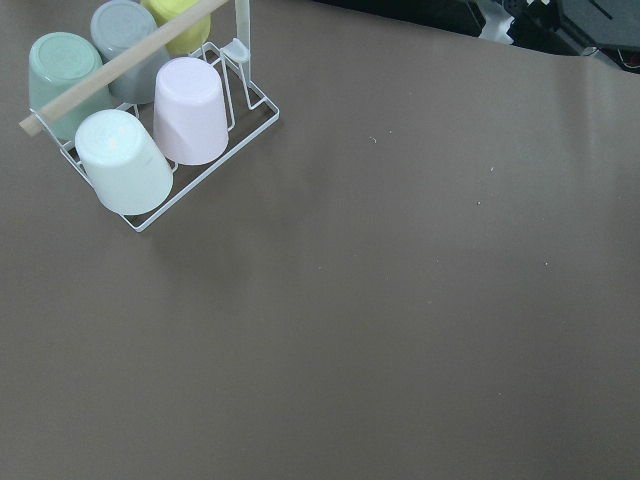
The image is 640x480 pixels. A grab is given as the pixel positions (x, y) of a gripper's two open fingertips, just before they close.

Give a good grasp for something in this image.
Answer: [[74, 157], [165, 148]]

